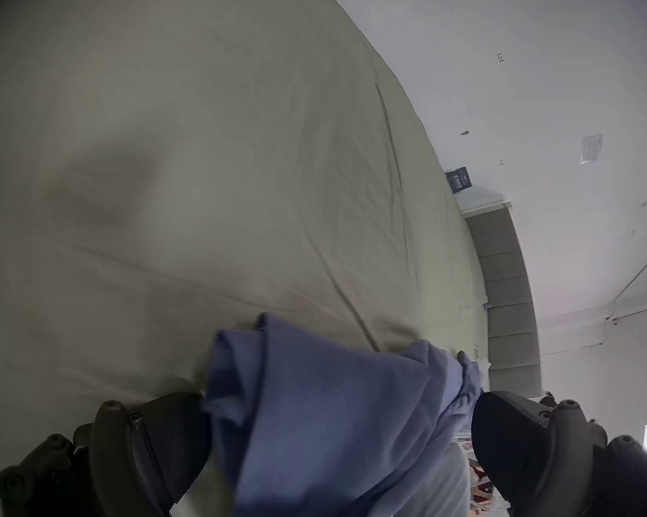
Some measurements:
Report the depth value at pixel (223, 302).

10.0 cm

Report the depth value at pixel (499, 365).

92.9 cm

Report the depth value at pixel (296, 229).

14.6 cm

